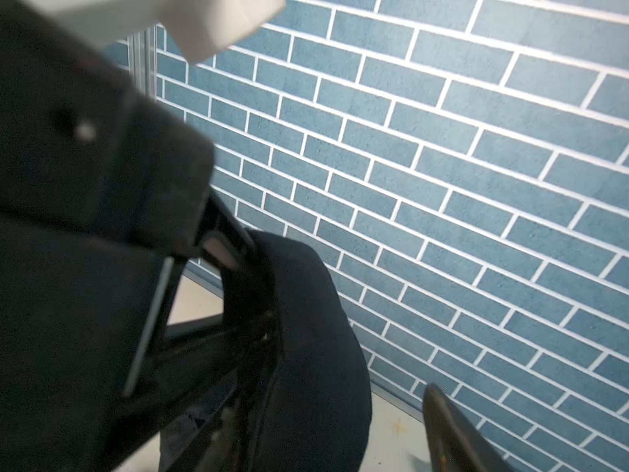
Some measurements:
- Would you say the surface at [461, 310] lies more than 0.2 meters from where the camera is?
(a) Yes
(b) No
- (a)
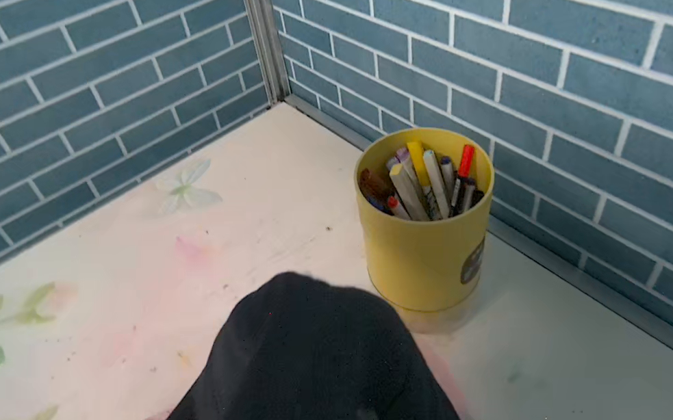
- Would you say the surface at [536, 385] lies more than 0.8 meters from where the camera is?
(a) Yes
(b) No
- (b)
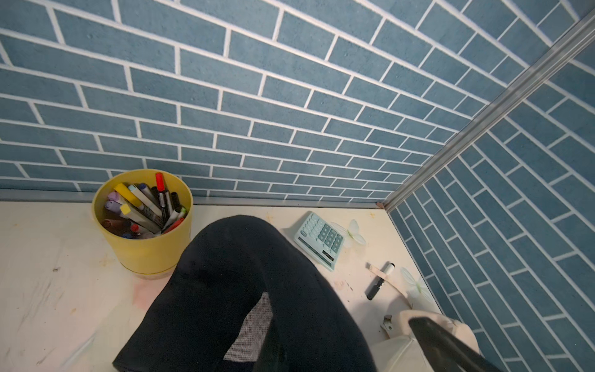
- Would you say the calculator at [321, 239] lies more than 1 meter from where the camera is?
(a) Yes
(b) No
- (b)
